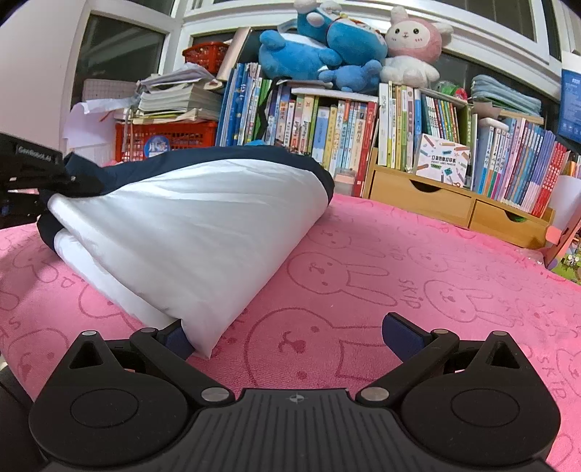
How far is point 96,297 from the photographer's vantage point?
15.8cm

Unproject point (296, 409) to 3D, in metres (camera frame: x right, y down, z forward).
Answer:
(0.000, 0.034, 0.051)

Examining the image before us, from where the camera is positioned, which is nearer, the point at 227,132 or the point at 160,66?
the point at 227,132

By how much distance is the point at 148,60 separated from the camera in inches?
25.76

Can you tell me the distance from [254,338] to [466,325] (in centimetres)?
17.5

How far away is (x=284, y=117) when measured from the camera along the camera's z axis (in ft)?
1.862

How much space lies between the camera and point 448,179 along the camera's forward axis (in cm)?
49.5

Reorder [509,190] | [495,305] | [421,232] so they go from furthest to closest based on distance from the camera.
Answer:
[509,190], [421,232], [495,305]

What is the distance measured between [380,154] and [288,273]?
46.4 centimetres

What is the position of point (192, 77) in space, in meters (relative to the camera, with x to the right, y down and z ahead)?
(-0.244, -0.403, 0.514)

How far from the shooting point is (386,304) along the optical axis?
0.212 metres

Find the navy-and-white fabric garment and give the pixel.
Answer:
[189,232]

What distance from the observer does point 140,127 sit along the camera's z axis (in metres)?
0.583

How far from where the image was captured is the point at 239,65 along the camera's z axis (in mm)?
514

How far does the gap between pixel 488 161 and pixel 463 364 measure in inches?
23.13

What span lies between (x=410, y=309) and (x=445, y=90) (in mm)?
607

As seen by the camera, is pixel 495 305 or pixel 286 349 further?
pixel 495 305

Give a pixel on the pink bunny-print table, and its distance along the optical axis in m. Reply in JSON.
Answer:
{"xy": [417, 275], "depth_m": 0.270}

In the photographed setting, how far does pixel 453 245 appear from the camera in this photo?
0.381 m
